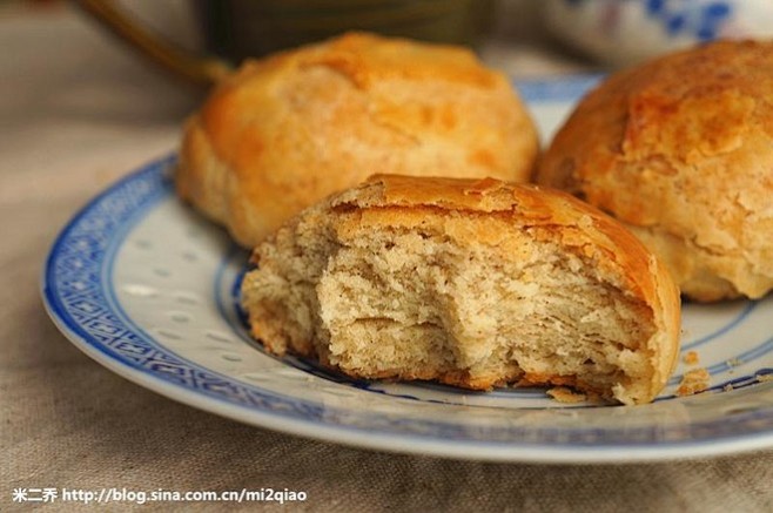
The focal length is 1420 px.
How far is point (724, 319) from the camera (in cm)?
24.9
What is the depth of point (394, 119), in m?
0.274
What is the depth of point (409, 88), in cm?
28.0
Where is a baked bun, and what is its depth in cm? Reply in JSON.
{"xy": [468, 288], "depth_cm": 22.1}
